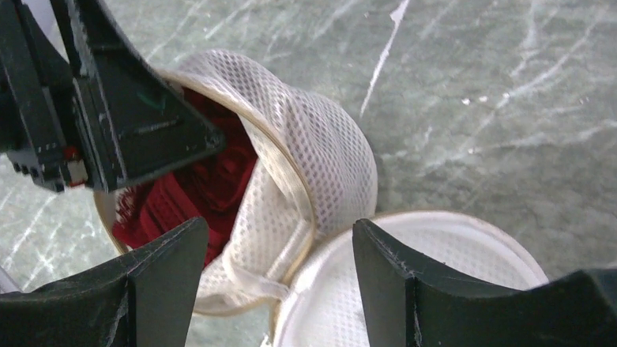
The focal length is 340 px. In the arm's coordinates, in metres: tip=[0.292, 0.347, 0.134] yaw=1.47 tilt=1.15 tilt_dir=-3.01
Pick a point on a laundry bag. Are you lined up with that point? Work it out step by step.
Laundry bag: pixel (283, 190)
Where the gripper would land, going straight down: (316, 233)
Error right in the picture ≈ -0.010 m
Error up in the picture ≈ 0.021 m
Picture right, in the arm's axes = (cos(yaw), sin(yaw)) = (cos(1.47), sin(1.47)) = (0.101, 0.995)
Picture up, in the arm's axes = (-sin(yaw), cos(yaw)) = (-0.995, 0.101)
Move = error right · picture right + error up · picture up = -0.010 · (0.101, 0.995) + 0.021 · (-0.995, 0.101) = (-0.022, -0.008) m
Goal = tip + move = (0.292, 0.347) + (-0.022, -0.008) = (0.270, 0.339) m
Distance to move = √((-0.022)² + (-0.008)²) = 0.023 m
Lined up (within 0.02 m)? 0.023 ≥ 0.02, so no
